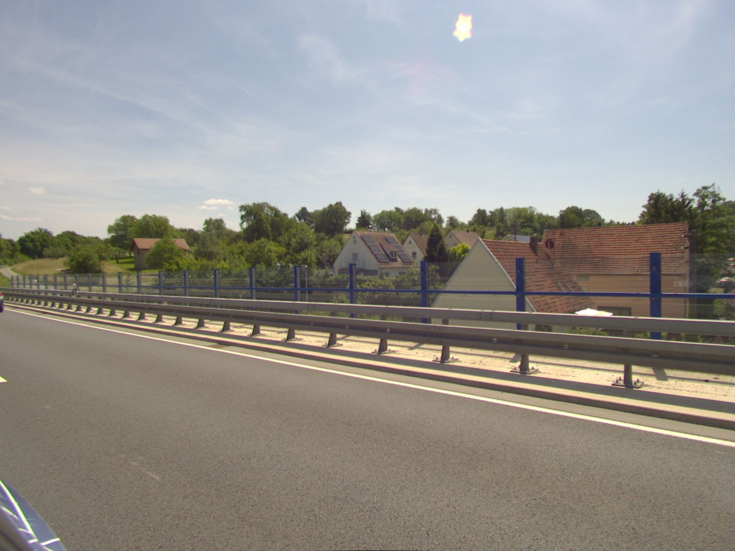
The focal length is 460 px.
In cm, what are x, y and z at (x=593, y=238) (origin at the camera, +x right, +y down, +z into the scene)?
(2681, -421, 5374)

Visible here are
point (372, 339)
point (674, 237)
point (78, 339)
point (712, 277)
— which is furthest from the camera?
point (712, 277)

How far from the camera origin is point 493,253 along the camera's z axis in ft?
111

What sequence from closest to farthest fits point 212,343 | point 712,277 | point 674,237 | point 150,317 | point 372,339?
1. point 372,339
2. point 212,343
3. point 150,317
4. point 674,237
5. point 712,277

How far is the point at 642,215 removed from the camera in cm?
6031

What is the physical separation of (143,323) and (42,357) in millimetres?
5707

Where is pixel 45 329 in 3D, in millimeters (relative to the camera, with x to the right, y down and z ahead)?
(-9860, 1603, 14241)

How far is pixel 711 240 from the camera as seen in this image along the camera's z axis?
7103 cm

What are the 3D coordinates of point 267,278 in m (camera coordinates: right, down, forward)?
(-11.55, 0.37, 53.21)

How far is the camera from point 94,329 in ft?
46.0

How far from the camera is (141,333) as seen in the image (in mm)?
12860

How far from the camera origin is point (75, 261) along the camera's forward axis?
75.4 m

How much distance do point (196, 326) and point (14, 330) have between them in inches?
235

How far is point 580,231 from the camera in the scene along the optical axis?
182ft

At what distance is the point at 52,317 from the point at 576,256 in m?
51.2

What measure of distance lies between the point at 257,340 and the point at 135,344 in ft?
9.53

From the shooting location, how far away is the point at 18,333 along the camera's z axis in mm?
13275

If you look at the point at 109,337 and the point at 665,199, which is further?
the point at 665,199

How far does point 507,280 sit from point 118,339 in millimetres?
26581

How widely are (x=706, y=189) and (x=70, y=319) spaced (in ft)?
270

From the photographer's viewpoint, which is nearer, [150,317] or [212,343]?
[212,343]

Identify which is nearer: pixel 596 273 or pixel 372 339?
pixel 372 339

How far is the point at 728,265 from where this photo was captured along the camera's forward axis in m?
69.6
